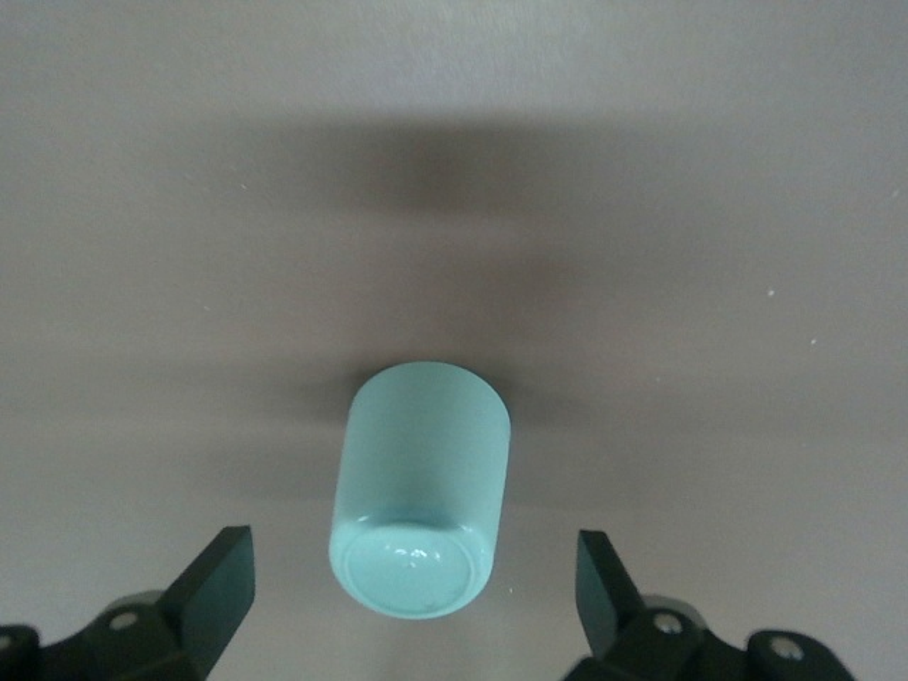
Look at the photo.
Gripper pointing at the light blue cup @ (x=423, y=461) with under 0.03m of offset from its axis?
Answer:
Yes.
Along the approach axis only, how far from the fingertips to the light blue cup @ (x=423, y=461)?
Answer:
29mm.
